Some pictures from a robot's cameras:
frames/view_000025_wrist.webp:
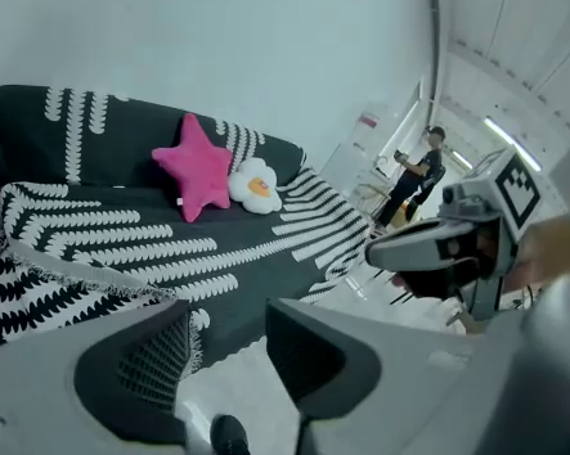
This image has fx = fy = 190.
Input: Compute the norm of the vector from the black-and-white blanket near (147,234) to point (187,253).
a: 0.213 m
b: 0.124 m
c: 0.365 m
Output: b
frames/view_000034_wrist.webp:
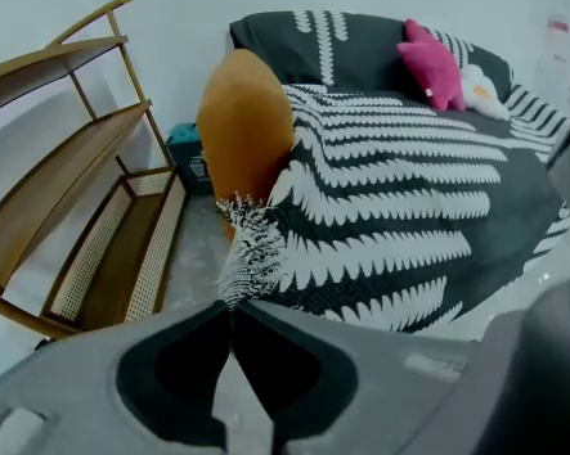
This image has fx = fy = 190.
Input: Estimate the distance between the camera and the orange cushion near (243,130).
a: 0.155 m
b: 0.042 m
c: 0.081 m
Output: a
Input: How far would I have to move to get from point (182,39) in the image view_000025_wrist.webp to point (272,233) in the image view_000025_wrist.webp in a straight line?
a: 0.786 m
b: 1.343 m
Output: a
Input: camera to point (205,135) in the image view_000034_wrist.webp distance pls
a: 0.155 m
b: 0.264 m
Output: a
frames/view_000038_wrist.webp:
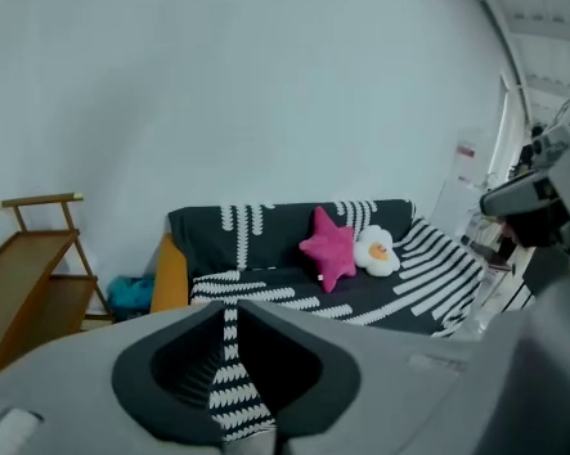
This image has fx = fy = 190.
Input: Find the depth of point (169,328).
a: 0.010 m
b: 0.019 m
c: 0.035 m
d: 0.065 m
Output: d
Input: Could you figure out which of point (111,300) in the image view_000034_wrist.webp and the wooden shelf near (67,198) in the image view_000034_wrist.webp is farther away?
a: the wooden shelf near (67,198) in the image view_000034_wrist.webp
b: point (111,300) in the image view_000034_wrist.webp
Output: b
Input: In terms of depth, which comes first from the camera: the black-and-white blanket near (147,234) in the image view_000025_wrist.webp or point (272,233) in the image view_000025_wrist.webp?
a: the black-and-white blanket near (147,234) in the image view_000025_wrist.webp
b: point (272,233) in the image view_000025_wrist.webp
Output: a
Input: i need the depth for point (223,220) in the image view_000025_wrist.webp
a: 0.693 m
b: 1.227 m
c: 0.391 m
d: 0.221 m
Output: a
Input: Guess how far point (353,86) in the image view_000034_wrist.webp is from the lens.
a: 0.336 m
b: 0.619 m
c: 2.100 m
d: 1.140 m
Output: b
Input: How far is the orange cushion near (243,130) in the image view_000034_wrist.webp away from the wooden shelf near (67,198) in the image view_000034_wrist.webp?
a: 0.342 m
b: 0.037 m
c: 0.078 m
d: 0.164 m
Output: a
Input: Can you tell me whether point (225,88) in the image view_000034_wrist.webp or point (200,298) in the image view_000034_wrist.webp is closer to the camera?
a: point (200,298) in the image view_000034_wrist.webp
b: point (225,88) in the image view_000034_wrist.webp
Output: b
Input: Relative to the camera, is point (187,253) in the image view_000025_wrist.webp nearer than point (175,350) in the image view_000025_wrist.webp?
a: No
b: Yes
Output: a
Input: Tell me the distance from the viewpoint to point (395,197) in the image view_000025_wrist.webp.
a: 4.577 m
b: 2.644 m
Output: b
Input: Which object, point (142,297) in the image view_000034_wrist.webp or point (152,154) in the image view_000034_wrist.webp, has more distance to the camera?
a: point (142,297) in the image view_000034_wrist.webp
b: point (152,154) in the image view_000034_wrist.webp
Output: b
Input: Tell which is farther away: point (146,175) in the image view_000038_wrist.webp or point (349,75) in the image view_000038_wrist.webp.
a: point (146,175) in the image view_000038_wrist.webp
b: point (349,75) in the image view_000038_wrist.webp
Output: b
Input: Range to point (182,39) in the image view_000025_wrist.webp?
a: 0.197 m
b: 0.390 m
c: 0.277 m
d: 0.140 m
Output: b
